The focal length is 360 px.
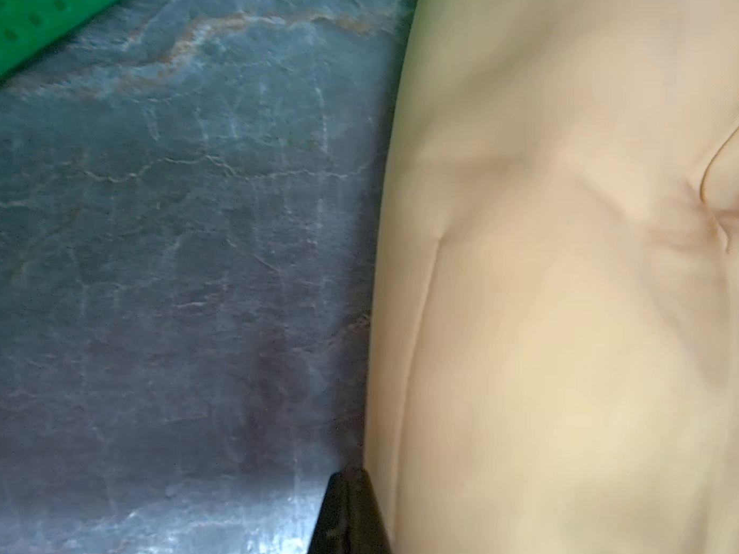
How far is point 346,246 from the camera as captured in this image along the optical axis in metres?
0.13

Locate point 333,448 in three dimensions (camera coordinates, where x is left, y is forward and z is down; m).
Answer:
(0.013, 0.122, 0.056)

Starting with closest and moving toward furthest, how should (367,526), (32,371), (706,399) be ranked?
(367,526) < (32,371) < (706,399)

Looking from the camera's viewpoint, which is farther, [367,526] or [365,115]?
[365,115]

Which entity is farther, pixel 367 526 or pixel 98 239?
pixel 98 239

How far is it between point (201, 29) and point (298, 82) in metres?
0.04

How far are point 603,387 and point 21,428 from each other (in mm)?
179

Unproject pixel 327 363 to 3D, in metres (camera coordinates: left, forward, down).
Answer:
(0.015, 0.124, 0.029)

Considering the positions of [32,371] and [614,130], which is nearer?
[32,371]

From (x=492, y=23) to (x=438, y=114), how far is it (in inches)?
1.41

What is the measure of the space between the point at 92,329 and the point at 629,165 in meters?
0.18

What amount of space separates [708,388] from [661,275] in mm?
39

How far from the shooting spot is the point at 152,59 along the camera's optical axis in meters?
0.12

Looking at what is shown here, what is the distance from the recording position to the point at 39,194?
0.11 metres

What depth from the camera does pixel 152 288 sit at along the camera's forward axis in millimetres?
114

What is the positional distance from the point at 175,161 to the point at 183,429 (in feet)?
0.27

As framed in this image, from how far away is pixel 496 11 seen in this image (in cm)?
13.2

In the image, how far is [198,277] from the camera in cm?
11.7

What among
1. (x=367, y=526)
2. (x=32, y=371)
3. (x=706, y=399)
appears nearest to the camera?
(x=367, y=526)

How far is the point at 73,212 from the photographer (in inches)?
4.33

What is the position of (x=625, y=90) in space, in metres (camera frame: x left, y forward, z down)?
(-0.085, 0.127, -0.058)

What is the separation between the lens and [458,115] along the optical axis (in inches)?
5.11

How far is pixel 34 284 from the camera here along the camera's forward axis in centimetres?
10.6
